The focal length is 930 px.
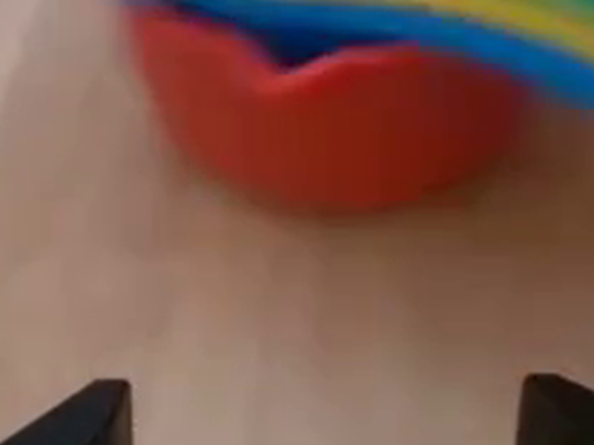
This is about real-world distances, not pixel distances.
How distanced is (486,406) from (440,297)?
2.2 centimetres

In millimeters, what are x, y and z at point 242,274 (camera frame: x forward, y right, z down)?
(172, -10, 10)

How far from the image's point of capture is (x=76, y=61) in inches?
7.91

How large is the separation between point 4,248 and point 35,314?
1.6 cm

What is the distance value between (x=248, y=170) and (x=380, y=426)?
0.166 ft

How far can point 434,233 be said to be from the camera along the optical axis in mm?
175

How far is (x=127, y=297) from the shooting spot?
17.0cm

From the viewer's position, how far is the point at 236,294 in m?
0.170

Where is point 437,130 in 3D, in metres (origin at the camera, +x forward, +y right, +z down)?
(0.158, 0.023, -0.015)

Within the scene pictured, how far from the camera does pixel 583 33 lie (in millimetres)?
119

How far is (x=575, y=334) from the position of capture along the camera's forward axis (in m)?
0.164

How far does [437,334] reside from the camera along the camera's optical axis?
0.539 ft

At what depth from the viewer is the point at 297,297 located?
16.9cm

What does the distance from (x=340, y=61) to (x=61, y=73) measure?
8.6 centimetres

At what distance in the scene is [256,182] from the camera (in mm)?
172

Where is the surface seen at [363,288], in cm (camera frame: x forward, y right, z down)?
(17.0, 1.2, 1.2)
